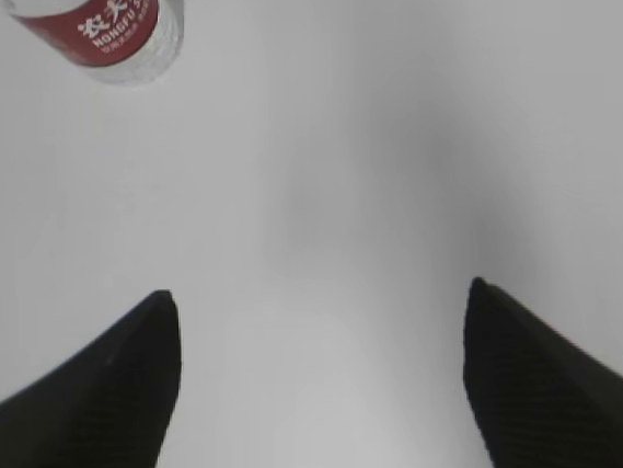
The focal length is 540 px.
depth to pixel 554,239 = 28 centimeters.
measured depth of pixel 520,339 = 10 centimeters.
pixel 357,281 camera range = 29 centimeters.
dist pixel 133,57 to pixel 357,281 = 17 centimeters.
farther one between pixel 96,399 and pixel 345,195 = Pixel 345,195.
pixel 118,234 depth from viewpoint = 31 centimeters.
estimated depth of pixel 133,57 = 29 centimeters.
